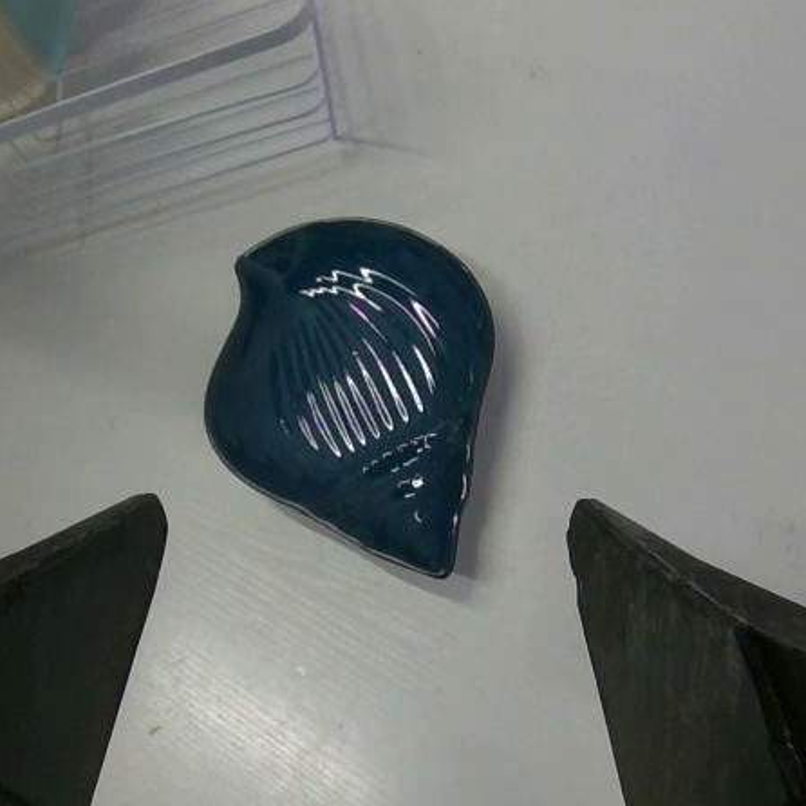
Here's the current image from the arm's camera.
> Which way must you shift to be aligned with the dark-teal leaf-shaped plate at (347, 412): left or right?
Left
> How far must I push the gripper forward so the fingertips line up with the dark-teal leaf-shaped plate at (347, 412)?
About 16 centimetres
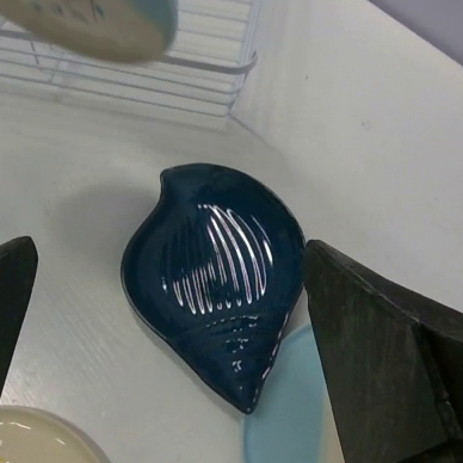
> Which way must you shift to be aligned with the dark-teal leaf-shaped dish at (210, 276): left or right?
Right
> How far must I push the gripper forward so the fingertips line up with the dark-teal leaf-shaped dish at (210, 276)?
About 12 centimetres
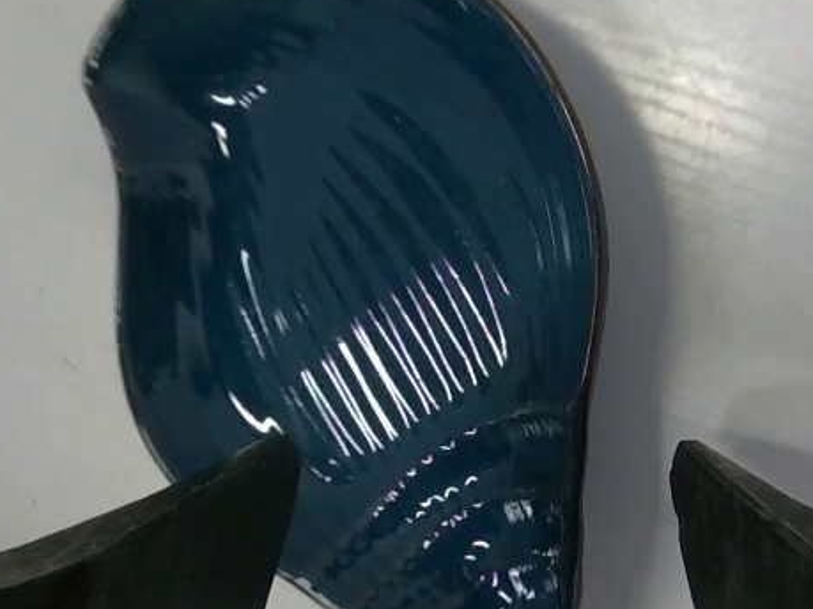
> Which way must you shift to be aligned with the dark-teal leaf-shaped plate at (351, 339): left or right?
Left
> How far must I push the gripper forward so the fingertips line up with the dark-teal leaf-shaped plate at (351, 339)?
About 4 centimetres
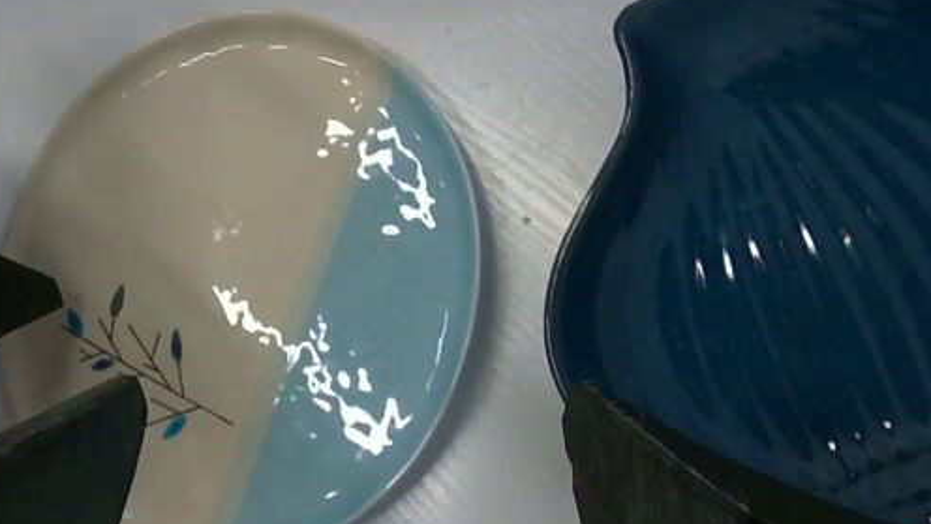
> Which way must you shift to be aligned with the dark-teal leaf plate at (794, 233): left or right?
Right
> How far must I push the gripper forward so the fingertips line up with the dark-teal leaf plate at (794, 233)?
About 6 centimetres
